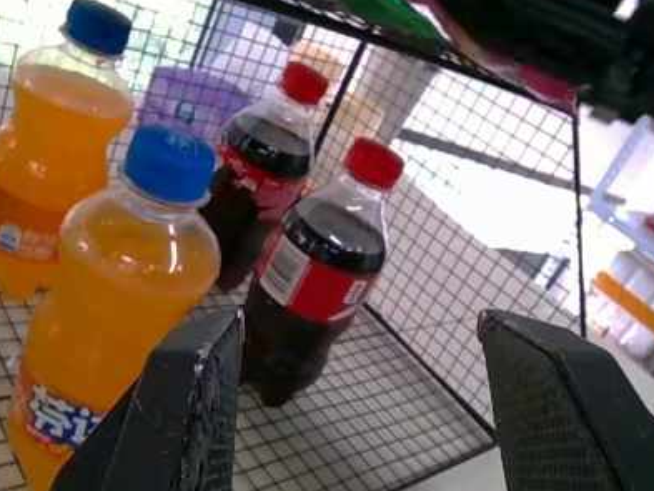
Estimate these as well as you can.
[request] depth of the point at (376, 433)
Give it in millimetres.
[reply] The point at (376, 433) has a depth from the camera of 396 mm.
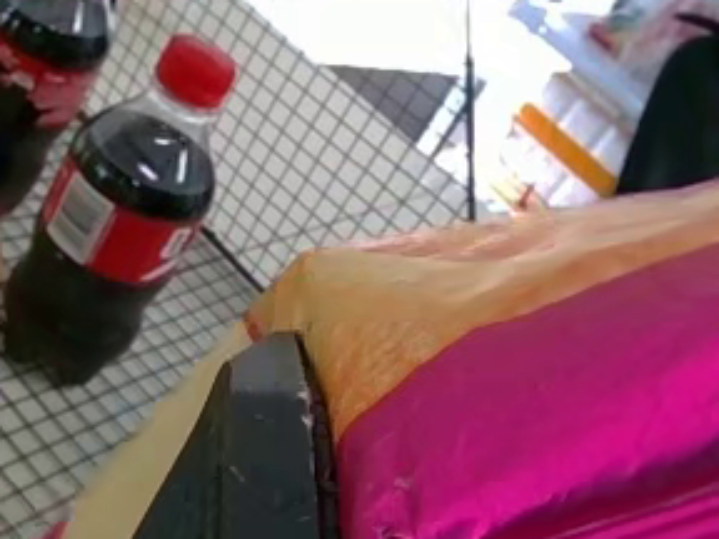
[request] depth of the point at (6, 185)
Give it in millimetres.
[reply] The point at (6, 185) has a depth from the camera of 418 mm.
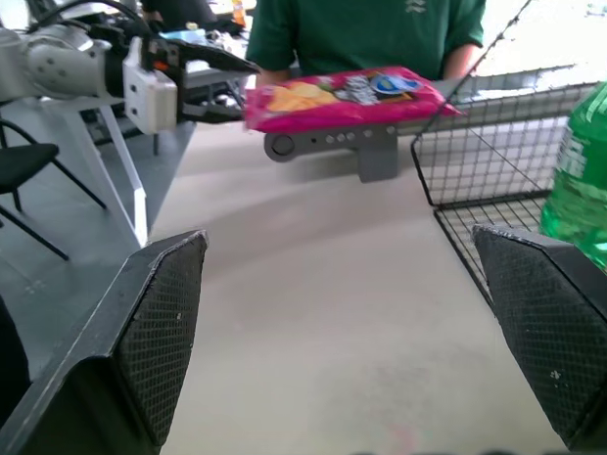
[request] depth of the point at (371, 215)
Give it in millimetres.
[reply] The point at (371, 215) has a depth from the camera of 393 mm.
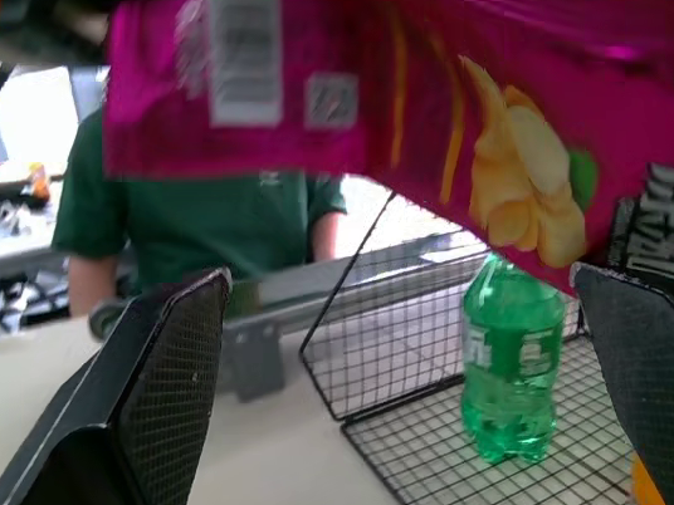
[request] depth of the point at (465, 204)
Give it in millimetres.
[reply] The point at (465, 204) has a depth from the camera of 123 mm.
